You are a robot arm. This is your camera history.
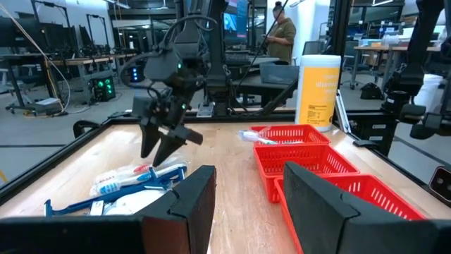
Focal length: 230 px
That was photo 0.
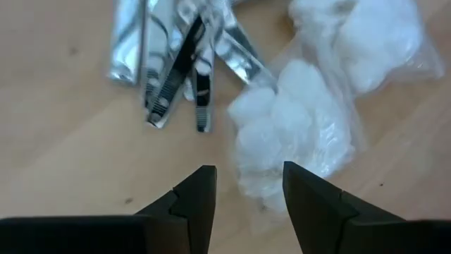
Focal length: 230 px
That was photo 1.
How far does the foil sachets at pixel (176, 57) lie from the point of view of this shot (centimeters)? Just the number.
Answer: 14.0
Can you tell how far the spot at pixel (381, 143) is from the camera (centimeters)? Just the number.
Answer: 17.0
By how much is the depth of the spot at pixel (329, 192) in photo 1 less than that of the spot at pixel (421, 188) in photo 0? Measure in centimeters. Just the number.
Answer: 32.1
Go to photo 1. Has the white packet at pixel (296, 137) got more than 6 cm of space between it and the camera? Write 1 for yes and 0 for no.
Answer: 1
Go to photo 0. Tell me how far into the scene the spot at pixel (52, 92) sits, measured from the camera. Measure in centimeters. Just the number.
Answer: 362.0
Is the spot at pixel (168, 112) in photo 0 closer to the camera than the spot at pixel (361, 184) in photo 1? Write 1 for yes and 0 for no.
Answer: 0
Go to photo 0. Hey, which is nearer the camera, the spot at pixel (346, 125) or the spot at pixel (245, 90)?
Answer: spot at pixel (346, 125)
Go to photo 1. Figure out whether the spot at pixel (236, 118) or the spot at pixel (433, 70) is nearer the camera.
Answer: spot at pixel (236, 118)
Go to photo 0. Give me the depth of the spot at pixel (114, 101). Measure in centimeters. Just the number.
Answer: 398.8
